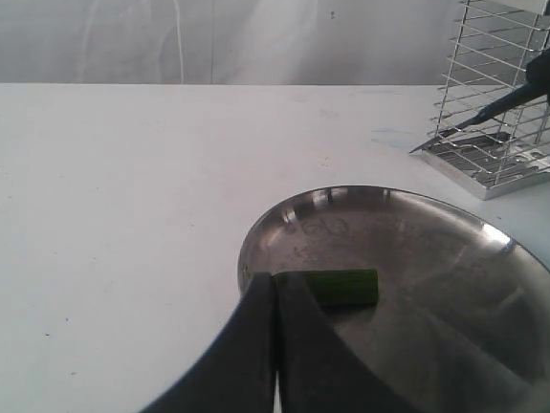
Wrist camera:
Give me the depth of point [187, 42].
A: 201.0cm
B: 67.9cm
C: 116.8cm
B
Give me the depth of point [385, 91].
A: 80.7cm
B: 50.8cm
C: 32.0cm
A
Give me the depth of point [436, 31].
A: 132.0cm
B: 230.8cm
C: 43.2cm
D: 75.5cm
D
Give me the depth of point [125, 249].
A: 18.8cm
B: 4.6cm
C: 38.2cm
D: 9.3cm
C
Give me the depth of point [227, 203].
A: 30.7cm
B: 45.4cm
B
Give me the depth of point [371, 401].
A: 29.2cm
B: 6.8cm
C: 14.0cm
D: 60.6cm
B
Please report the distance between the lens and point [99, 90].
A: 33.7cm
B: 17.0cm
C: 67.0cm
C
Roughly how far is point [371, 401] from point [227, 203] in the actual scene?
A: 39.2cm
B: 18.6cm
A
